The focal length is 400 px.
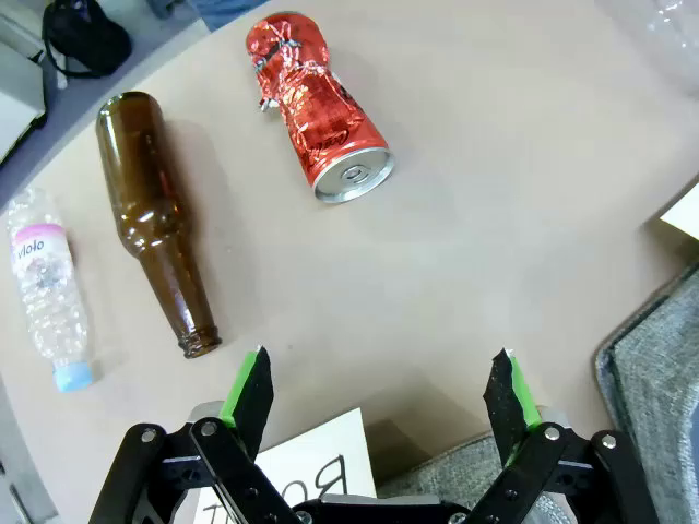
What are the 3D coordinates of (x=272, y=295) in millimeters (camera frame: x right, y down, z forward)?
(-50, 18, 252)

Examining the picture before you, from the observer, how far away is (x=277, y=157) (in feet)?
0.85

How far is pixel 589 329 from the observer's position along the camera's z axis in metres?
0.22

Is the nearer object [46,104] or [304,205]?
[304,205]

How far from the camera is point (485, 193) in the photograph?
0.778 ft

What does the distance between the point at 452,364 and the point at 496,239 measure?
81 mm

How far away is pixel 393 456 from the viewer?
23.0cm

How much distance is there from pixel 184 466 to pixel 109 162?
21.7 cm

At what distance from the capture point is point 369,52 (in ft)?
0.85

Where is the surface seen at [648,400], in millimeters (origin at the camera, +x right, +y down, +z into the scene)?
(151, 67, 152)

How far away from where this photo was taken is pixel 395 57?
255 millimetres

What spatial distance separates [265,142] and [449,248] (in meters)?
0.14

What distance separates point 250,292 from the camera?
0.26 m

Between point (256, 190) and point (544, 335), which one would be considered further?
point (256, 190)

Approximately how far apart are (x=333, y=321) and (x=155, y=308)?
0.439ft

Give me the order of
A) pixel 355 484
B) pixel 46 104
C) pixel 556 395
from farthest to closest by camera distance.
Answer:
pixel 46 104
pixel 556 395
pixel 355 484

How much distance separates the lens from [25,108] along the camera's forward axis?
1.40 m

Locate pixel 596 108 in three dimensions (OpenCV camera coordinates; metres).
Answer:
(0.177, -0.114, 0.229)

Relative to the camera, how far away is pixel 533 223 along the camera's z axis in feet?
0.76

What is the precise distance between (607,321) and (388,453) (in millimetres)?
165

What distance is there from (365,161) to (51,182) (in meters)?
0.31

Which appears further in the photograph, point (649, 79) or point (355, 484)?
point (649, 79)

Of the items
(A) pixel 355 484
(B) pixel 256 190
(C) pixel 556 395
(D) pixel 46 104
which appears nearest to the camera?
(A) pixel 355 484
